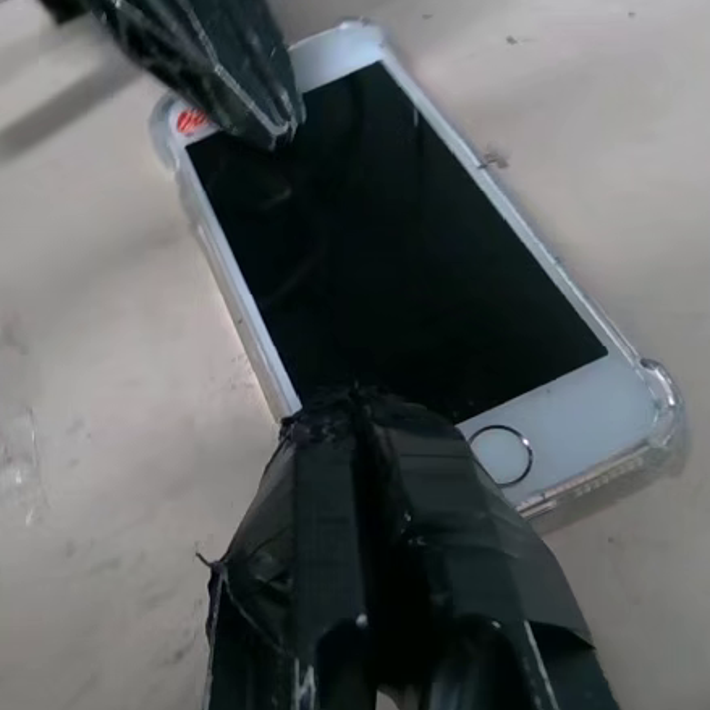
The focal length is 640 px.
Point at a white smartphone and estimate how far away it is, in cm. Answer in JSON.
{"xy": [508, 338], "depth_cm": 10.2}
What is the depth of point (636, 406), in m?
0.093
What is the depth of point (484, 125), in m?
0.123
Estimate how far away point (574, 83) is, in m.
0.125
